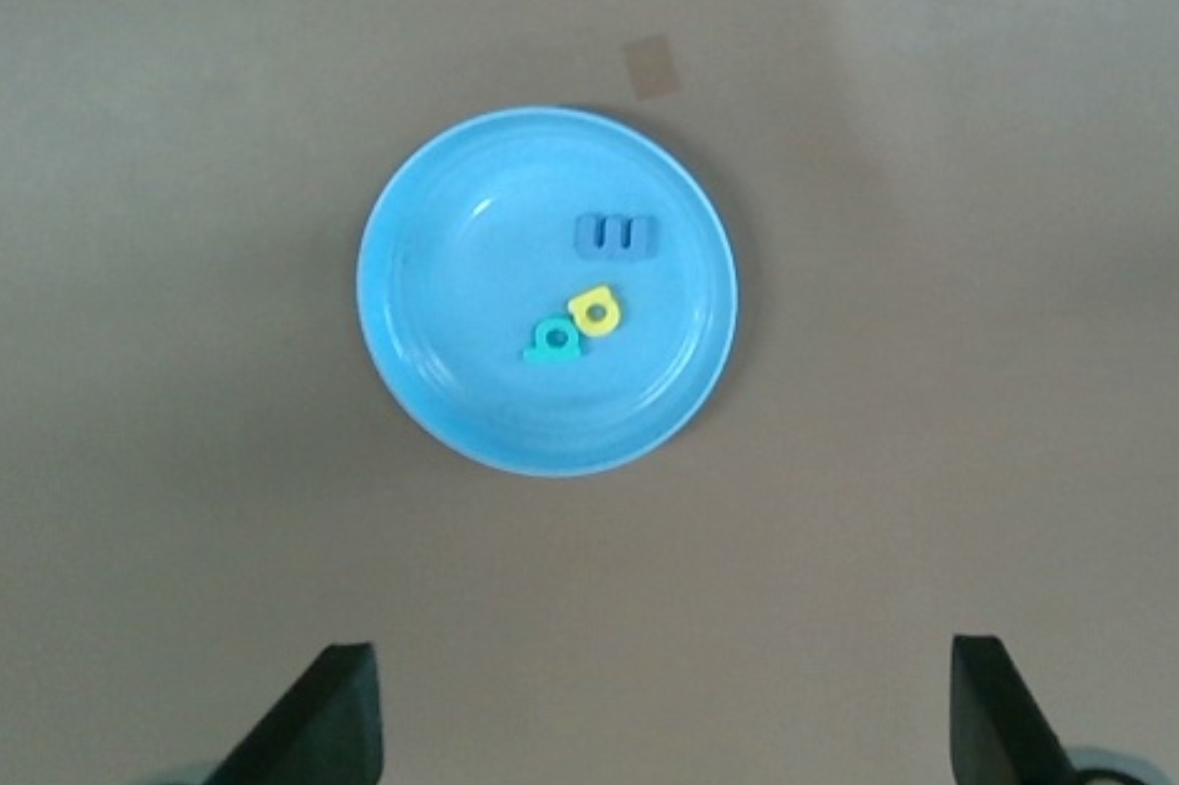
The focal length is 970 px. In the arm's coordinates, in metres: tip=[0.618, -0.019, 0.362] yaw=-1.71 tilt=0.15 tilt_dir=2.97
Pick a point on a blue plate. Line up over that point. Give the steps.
Blue plate: pixel (449, 310)
Going straight down, the gripper lands at: (713, 250)
Error right in the picture ≈ -0.144 m
Error up in the picture ≈ -0.031 m
Picture right, in the arm's axes = (cos(yaw), sin(yaw)) = (cos(-1.71), sin(-1.71)) = (-0.139, -0.990)
Picture up, in the arm's axes = (-sin(yaw), cos(yaw)) = (0.990, -0.139)
Move = error right · picture right + error up · picture up = -0.144 · (-0.139, -0.990) + (-0.031) · (0.990, -0.139) = (-0.011, 0.147) m
Target = tip + move = (0.618, -0.019) + (-0.011, 0.147) = (0.607, 0.128) m
Length of the move = √((-0.011)² + 0.147²) = 0.147 m
Lined up before moving (within 0.02 m)? 0.147 ≥ 0.02, so no
